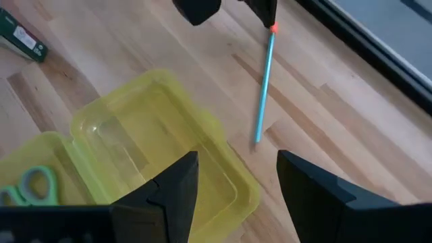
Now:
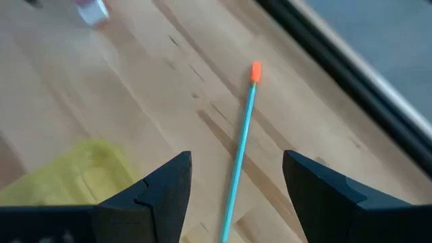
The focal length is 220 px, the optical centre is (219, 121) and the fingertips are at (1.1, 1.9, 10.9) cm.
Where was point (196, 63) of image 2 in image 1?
[227, 20]
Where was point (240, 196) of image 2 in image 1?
[267, 112]
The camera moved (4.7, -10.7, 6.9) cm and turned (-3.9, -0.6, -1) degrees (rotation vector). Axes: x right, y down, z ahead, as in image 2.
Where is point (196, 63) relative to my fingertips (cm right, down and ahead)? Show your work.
In image 1: (227, 20)
Lens distortion: small
With the camera's turn undone = (227, 20) rotated by (3.9, 0.6, 1) degrees = (232, 1)
Parallax in y = 1 - 63 = -62 px
Pixels from centre = 1 - 121 = -120 px
Depth = (focal length * move down - pixels from centre * move ahead) / parallax = (220 * (-10.7) - (-120) * 6.9) / (-62) = (-2354 - (-828)) / (-62) = -1526 / (-62) = 24.6 cm
Right of the camera: about -2.5 cm
Down from the camera: about -6.6 cm
Offset = (right, down, depth) - fingertips = (-2.5, -6.6, 24.6) - (1.1, 1.9, 10.9) = (-3.6, -8.5, 13.7) cm
Would the fingertips close on that exact spot? no
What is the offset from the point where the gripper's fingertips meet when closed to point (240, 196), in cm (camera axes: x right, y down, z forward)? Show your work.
In image 1: (267, 112)
Lens distortion: small
With the camera's turn undone = (267, 112) rotated by (3.9, 0.6, 1) degrees = (270, 98)
Parallax in y = 98 - 196 = -98 px
Pixels from centre = 98 - 121 = -23 px
Depth = (focal length * move down - pixels from centre * move ahead) / parallax = (220 * (-10.7) - (-23) * 6.9) / (-98) = (-2354 - (-158.7)) / (-98) = -2195.3 / (-98) = 22.4 cm
Right of the camera = (x - centre x) * depth / focal length = (240 - 219) * 22.4 / 220 = 2.1 cm
Down from the camera = (y - centre y) * depth / focal length = (196 - 121) * 22.4 / 220 = 7.6 cm
Offset = (right, down, depth) - fingertips = (2.1, 7.6, 22.4) - (1.1, 1.9, 10.9) = (1.0, 5.7, 11.5) cm
Would the fingertips close on that exact spot? no
